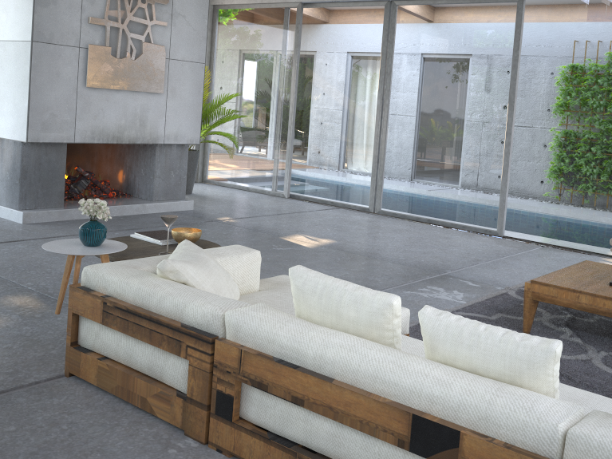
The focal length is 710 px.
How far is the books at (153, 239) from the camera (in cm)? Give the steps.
Edge pixels: (130, 234), (175, 242)
Actual size ~ 28.2 cm
Size in pixels = sqrt((175 - 130)**2 + (242 - 234)**2) = 46 px
Distance = focal length * actual size / size in pixels = 710 * 28.2 / 46 = 435.3 cm
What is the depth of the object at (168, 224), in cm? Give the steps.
Edge pixels: (168, 214), (168, 253)
Actual size ~ 21.4 cm
Size in pixels = 253 - 214 = 39 px
Distance = focal length * actual size / size in pixels = 710 * 21.4 / 39 = 389.6 cm
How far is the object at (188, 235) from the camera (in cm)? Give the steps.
Edge pixels: (170, 235), (201, 235)
Actual size ~ 17.8 cm
Size in pixels = 201 - 170 = 31 px
Distance = focal length * actual size / size in pixels = 710 * 17.8 / 31 = 407.7 cm
